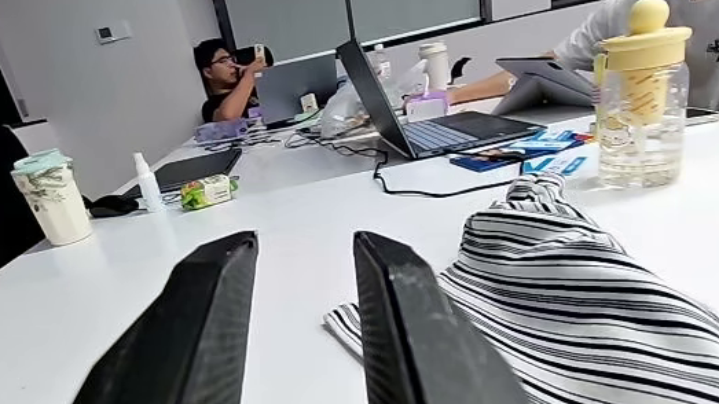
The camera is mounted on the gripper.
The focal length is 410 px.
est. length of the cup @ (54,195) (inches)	6
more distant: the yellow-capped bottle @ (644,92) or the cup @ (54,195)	cup
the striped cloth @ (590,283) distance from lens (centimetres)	26
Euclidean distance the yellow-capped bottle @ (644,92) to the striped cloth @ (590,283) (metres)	0.30
